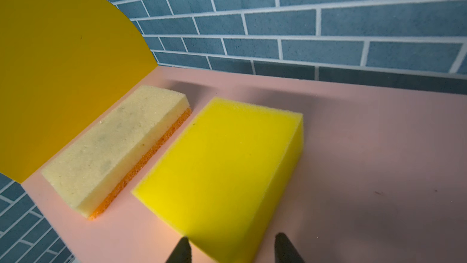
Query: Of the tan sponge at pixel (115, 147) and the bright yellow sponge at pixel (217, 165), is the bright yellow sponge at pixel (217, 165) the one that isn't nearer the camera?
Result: No
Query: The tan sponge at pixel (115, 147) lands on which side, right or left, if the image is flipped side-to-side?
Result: Right
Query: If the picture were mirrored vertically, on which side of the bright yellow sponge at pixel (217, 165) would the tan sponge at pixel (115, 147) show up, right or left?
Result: Left
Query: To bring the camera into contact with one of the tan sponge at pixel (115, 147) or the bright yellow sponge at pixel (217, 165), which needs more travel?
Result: The tan sponge
